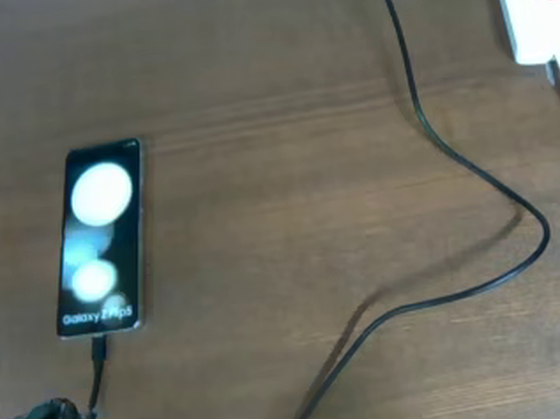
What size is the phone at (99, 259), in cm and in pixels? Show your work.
True span ≈ 16.2 cm
Edges: (99, 145), (99, 333)
Span in the image = 333 - 145 = 188 px
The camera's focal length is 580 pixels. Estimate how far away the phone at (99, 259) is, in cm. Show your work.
Distance from the camera = focal length · true span / span in the image = 580 · 16.2 / 188 = 50.0 cm
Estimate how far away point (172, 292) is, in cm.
44.7
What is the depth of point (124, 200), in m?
0.472
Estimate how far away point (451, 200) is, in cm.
43.3
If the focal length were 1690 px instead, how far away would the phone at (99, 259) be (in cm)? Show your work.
Distance from the camera = focal length · true span / span in the image = 1690 · 16.2 / 188 = 145.6 cm
